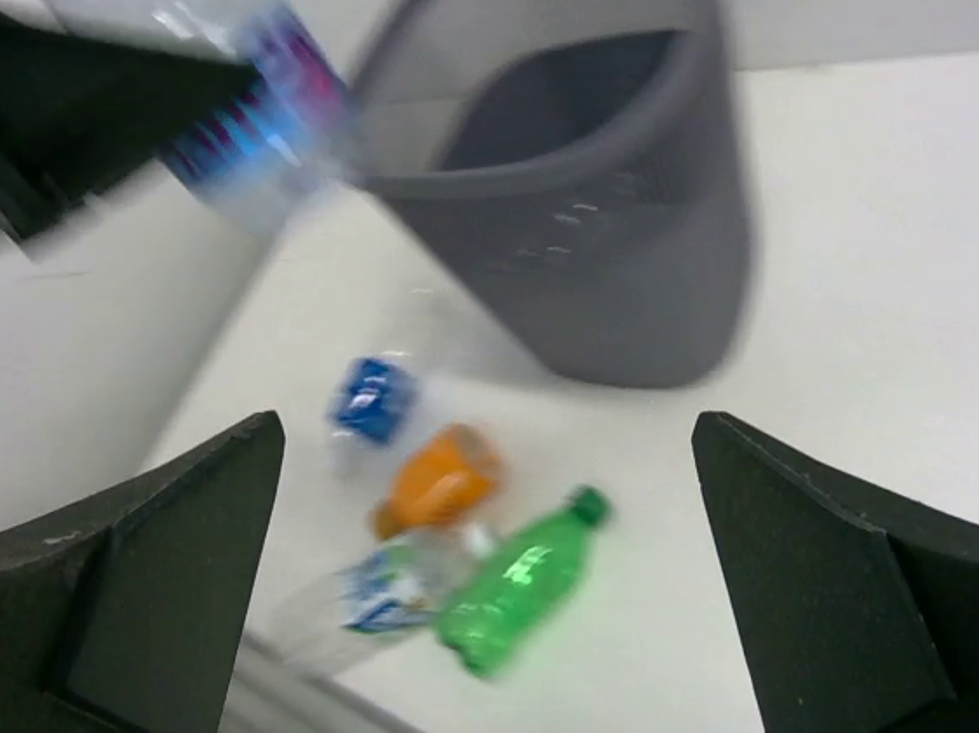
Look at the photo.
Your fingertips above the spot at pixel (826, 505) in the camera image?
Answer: Yes.
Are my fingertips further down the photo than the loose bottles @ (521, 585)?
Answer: No.
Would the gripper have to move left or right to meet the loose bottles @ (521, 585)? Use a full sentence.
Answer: To grasp the loose bottles @ (521, 585), the jaws have to slide right.
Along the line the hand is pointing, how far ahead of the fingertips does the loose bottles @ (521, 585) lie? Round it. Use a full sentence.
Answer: In the pointing direction, the distance still to close between the jaws and the loose bottles @ (521, 585) is 10 cm.
